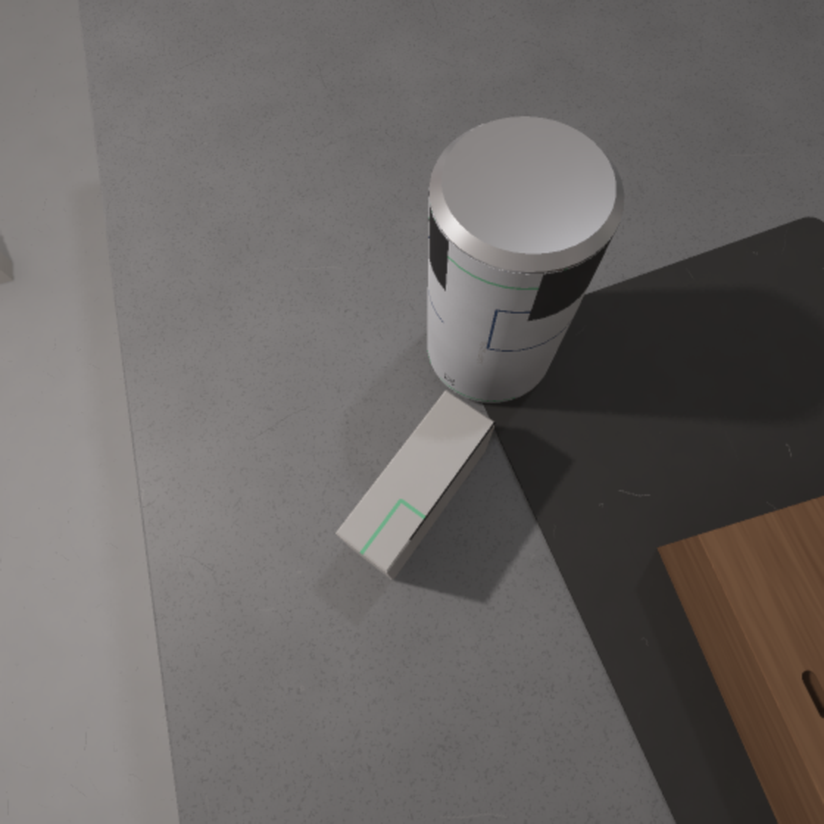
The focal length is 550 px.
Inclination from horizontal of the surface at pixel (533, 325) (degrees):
90
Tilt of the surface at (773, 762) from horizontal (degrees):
90
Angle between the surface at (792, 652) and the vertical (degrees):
90
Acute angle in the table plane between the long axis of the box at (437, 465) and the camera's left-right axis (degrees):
54
